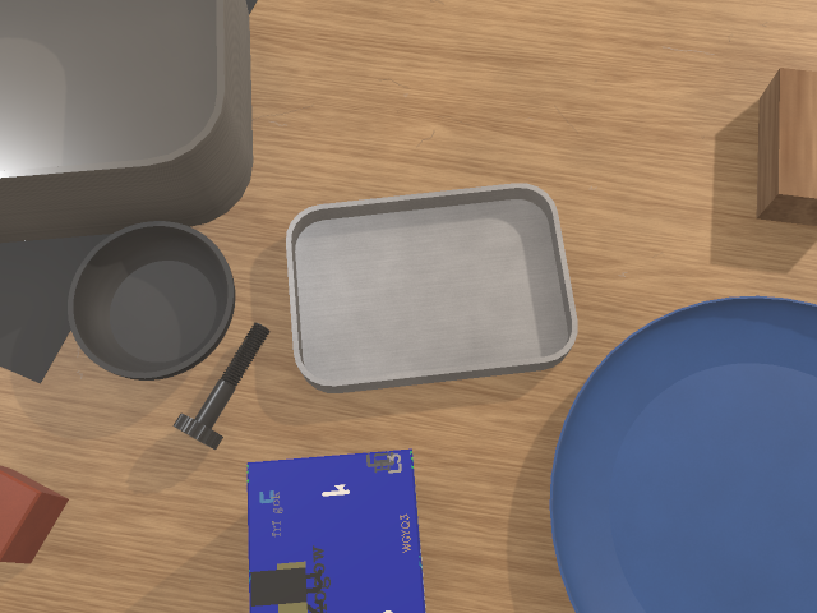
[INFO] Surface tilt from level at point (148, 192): 90°
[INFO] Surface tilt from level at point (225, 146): 90°
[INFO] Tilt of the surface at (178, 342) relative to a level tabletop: 0°
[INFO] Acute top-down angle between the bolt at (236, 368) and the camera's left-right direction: 62°
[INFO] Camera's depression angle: 71°
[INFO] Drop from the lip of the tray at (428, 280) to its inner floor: 1.4 centimeters
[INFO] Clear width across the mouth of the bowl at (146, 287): 7.8 centimeters
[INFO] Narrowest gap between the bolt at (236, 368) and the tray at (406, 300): 1.2 centimeters
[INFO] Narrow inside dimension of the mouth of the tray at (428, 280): 9.3 centimeters
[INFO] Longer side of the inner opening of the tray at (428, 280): 13.8 centimeters
